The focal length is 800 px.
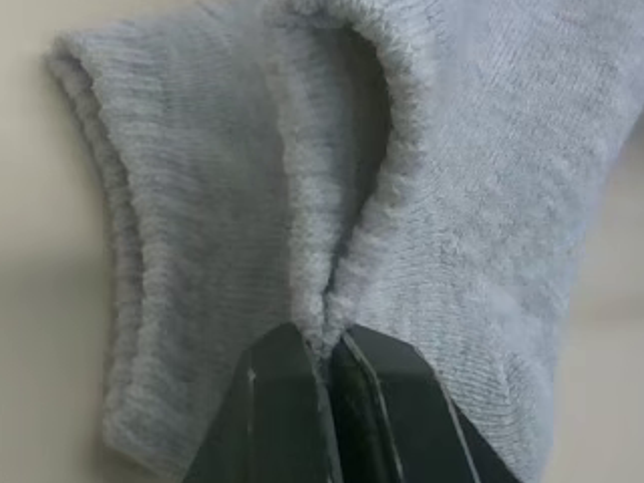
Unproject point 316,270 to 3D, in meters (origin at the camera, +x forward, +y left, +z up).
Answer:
(0.093, 0.001, -0.003)

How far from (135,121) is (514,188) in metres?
0.065

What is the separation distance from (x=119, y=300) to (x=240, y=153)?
0.031 meters

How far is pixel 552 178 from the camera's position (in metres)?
0.150

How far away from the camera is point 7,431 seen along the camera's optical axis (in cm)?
9.7

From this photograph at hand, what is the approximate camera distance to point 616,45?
17.7 centimetres

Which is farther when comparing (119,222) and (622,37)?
(622,37)

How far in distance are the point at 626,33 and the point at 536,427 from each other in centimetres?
10.1

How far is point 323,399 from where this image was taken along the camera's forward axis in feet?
0.242

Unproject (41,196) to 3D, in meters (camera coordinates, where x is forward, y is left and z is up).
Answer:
(0.111, 0.041, 0.007)

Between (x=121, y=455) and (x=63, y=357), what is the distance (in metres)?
0.016

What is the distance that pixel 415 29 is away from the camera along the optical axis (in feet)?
0.305

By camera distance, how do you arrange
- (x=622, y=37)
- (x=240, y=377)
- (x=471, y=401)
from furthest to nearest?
1. (x=622, y=37)
2. (x=471, y=401)
3. (x=240, y=377)

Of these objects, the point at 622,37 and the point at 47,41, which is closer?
the point at 47,41

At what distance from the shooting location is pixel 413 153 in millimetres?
98

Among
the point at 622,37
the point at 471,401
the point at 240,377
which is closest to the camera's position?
the point at 240,377

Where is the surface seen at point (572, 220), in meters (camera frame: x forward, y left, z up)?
(0.153, -0.046, 0.004)

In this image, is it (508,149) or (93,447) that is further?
(508,149)

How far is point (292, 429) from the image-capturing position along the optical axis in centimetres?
6.9

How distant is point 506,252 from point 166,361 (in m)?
0.060

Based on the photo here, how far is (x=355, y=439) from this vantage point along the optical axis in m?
0.072

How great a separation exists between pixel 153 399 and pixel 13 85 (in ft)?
0.170

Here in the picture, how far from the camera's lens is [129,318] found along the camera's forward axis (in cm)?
10.9
